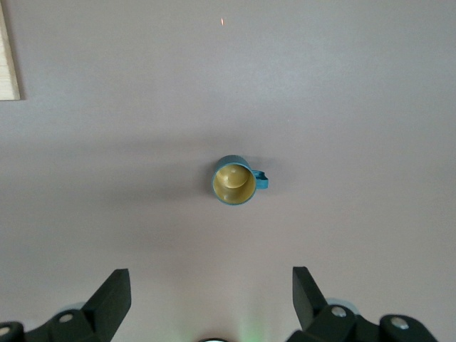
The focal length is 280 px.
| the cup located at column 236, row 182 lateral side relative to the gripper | right |
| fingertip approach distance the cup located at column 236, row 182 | 41.9 cm |
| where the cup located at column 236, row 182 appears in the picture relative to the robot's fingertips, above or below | above |
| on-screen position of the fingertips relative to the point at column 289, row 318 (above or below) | above |
